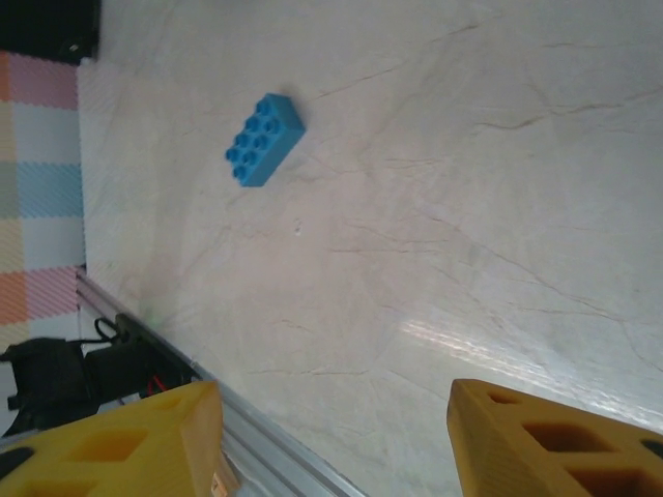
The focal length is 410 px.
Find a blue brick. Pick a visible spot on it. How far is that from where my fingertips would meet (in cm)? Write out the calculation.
Where the fingertips would meet: pixel (333, 403), depth ≈ 9.3 cm
Blue brick: pixel (275, 128), depth ≈ 26.2 cm
Ahead = object depth - fingertip depth = 26.2 - 9.3 = 16.9 cm
Right of the fingertips ≈ -3.5 cm
Down from the fingertips ≈ -11.3 cm
Distance = √(ahead² + right² + down²) = √(16.9² + (-3.5)² + (-11.3)²) = 20.6 cm
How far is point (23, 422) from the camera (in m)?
0.379
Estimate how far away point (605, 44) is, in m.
0.154
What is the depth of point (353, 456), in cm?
27.3
